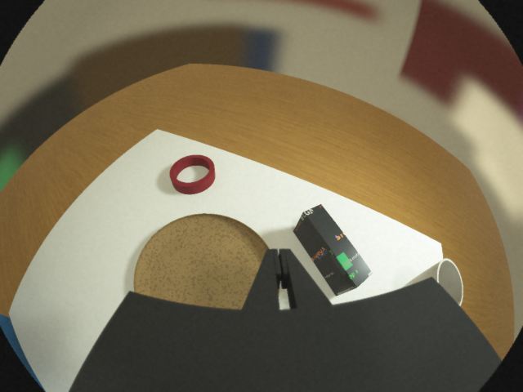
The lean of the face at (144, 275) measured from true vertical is 69 degrees.
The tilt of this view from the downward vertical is 40 degrees.
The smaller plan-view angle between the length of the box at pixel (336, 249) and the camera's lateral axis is 62 degrees.
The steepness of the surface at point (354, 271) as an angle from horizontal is 0 degrees.
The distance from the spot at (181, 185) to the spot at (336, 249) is 28.6 cm.
